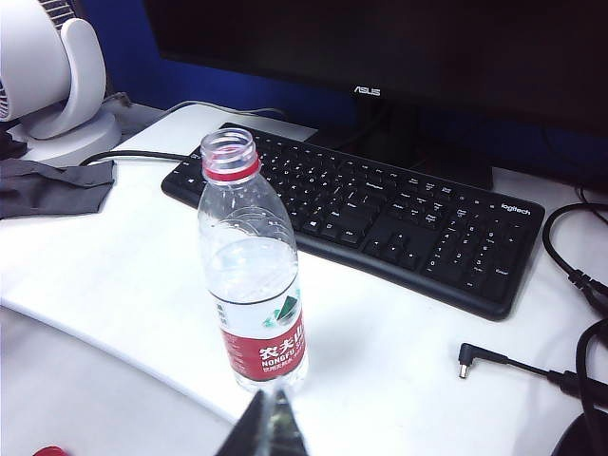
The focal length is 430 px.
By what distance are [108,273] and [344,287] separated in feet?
0.848

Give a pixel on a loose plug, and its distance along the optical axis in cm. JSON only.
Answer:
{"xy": [465, 359], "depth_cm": 36.0}

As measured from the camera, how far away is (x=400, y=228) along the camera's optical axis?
465mm

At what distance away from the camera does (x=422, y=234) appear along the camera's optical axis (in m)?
0.456

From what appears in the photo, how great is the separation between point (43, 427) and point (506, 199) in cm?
51.1

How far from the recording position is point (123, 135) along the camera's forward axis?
80.7 centimetres

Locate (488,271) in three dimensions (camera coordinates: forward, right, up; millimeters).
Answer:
(415, 172, -43)

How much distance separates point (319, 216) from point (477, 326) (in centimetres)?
19.8

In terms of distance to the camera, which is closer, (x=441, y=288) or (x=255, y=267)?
(x=255, y=267)

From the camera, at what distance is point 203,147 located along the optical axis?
0.765 feet

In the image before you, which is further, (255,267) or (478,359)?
(478,359)

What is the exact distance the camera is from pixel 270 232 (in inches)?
10.05

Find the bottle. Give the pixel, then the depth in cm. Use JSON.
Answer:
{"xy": [252, 285], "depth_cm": 26.6}

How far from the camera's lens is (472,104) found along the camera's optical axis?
16.24 inches

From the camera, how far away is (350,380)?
36.4 centimetres

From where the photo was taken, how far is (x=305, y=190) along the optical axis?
0.520 meters

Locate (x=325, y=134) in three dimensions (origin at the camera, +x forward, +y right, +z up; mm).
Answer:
(648, 24, 138)

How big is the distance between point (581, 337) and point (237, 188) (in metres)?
0.313

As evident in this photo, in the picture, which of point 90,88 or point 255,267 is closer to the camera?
point 255,267
